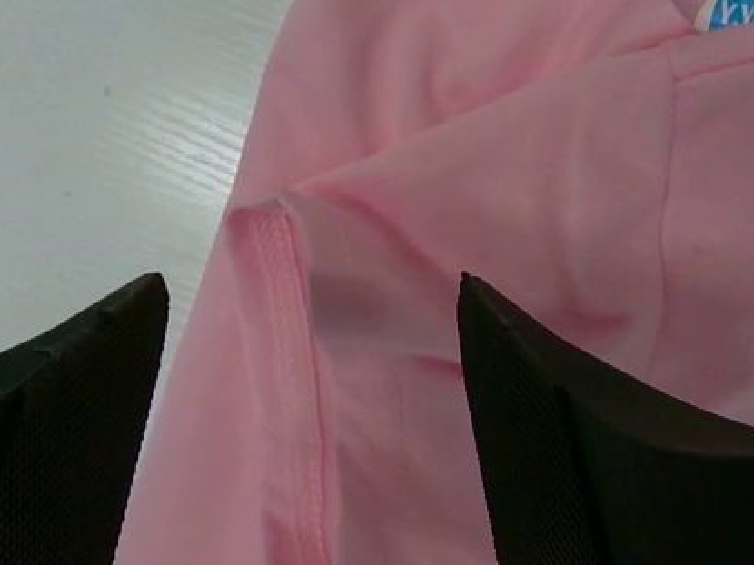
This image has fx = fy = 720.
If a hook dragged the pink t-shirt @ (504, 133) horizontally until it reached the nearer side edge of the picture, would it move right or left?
Right

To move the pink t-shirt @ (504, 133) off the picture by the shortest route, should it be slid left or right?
Right

